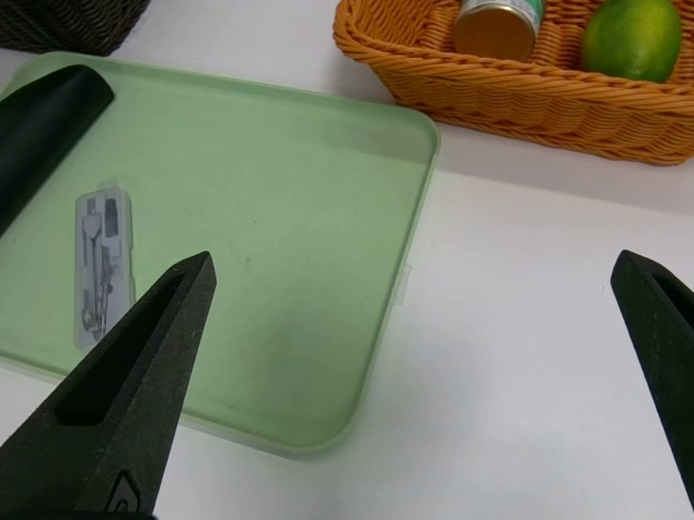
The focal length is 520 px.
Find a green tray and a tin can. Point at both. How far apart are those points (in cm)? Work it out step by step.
Green tray: pixel (272, 176), depth ≈ 40.0 cm
Tin can: pixel (495, 26), depth ≈ 38.4 cm
Gap in the image plane ≈ 20.0 cm
Depth gap = 40.0 − 38.4 = 1.6 cm
Distance = √(gap in the image plane² + depth gap²) = √(20.0² + 1.6²) = 20.1 cm
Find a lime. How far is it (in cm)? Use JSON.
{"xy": [634, 29], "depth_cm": 35.1}
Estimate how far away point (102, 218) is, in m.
0.380
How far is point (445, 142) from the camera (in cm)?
41.3
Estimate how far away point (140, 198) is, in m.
0.398
